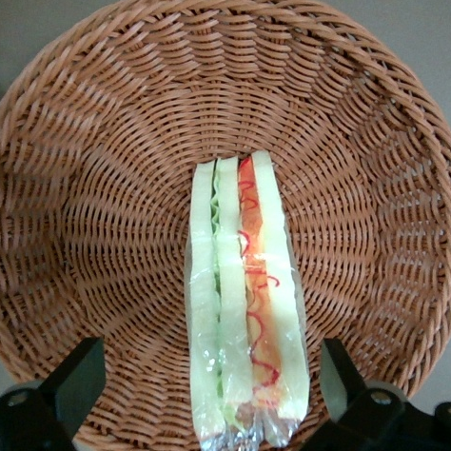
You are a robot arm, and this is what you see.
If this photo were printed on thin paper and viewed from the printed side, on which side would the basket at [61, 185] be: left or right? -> Left
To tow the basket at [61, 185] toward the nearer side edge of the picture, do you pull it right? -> No
